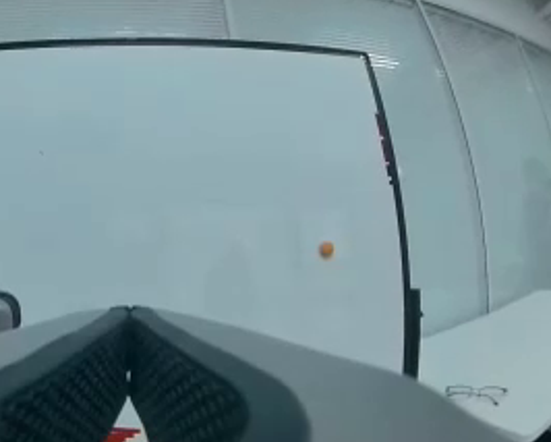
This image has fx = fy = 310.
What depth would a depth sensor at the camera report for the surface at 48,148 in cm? Approximately 46.9 cm
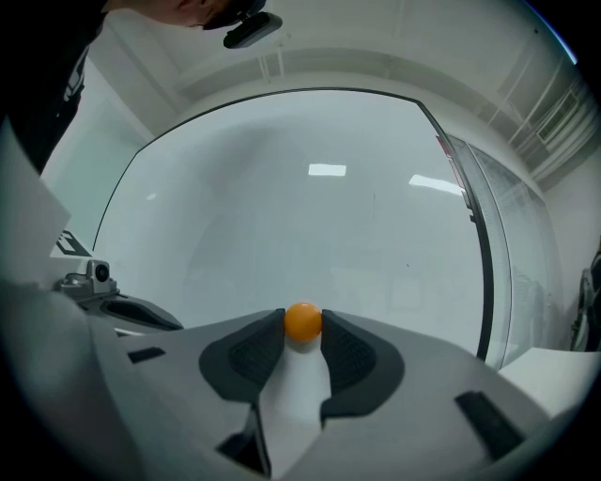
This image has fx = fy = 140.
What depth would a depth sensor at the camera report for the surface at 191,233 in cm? Approximately 16.0 cm
